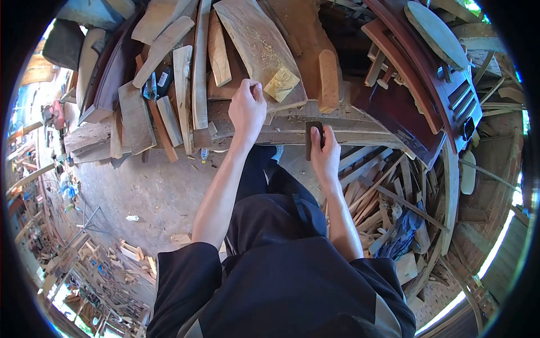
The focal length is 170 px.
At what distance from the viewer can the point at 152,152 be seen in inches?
53.84

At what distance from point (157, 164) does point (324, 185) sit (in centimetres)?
160.1

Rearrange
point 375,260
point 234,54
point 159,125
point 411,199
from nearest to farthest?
point 375,260 → point 234,54 → point 159,125 → point 411,199

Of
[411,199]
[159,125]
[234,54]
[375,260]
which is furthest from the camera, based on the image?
[411,199]

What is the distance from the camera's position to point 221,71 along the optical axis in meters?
0.421

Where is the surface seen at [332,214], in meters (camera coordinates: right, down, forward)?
(0.157, 0.104, 0.410)

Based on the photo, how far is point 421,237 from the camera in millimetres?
1176

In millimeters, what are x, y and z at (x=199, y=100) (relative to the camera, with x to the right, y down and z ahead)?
(-217, -220, 460)

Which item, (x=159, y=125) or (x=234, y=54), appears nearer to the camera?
(x=234, y=54)

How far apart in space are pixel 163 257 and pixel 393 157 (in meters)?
1.976

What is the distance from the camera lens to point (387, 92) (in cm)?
45.2

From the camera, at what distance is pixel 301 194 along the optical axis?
0.585 meters

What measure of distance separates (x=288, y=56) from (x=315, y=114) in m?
0.219

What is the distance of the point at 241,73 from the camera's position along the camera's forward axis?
457mm

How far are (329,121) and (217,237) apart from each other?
58.3 cm

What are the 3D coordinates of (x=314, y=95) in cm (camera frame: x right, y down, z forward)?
(13.0, -23.0, 46.9)

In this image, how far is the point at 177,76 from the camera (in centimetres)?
42.4

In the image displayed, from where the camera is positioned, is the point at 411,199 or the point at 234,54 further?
the point at 411,199

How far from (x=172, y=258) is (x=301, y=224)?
0.354m

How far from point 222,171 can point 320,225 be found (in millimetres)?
335

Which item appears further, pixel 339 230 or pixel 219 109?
pixel 219 109

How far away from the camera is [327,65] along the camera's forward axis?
0.393 meters

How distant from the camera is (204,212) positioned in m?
0.350
